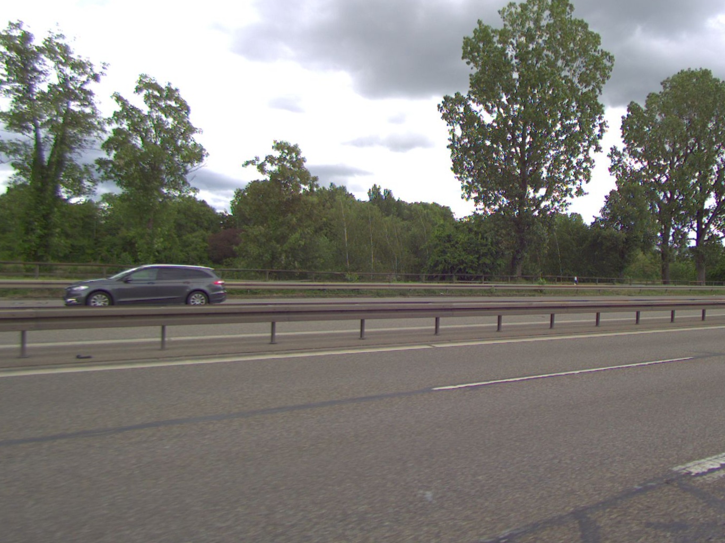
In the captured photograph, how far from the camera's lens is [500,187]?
40941 millimetres

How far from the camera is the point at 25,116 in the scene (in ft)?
97.2

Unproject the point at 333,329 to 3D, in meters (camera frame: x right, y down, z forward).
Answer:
(-0.61, 1.25, 11.95)

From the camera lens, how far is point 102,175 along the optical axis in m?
29.2

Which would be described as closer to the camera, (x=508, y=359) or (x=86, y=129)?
(x=508, y=359)

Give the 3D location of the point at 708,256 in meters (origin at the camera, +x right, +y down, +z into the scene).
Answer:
(41.09, -1.70, 58.11)

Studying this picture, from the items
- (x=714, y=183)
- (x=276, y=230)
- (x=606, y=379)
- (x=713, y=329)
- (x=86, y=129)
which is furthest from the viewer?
(x=714, y=183)

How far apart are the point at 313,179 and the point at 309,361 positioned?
3021cm

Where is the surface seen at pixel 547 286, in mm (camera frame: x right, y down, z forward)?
(13133, 1061, 35977)

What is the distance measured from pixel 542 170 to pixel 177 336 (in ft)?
138

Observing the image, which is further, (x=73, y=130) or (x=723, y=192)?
(x=723, y=192)

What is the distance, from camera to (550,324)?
13898 mm

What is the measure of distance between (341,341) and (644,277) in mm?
43735

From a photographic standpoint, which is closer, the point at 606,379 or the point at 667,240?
the point at 606,379

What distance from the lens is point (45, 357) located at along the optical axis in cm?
819

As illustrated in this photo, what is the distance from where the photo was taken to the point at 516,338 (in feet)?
36.7

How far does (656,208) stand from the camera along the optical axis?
55666 millimetres

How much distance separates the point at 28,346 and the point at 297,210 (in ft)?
86.3

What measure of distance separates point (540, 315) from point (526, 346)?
6925 mm

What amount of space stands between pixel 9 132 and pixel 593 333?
3098 centimetres

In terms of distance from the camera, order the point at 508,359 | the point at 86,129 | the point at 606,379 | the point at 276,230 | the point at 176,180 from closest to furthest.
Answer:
the point at 606,379
the point at 508,359
the point at 86,129
the point at 176,180
the point at 276,230

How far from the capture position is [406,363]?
7855mm

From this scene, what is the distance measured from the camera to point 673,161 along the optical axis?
200 ft
